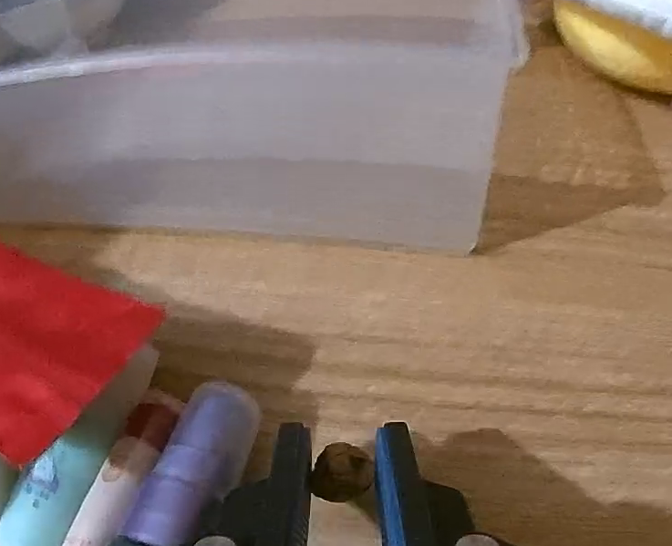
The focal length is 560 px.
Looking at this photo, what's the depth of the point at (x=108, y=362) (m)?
It's roughly 0.124 m from the lens.
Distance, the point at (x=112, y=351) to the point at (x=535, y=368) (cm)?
Around 11.4 cm, point to point.
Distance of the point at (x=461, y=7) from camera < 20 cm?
No.
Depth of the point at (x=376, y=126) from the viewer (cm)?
The point at (x=376, y=126) sits about 15.2 cm away.
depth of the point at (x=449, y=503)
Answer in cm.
The point at (x=449, y=503) sits about 9.0 cm away.
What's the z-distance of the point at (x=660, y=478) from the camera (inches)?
Close to 4.9 in.
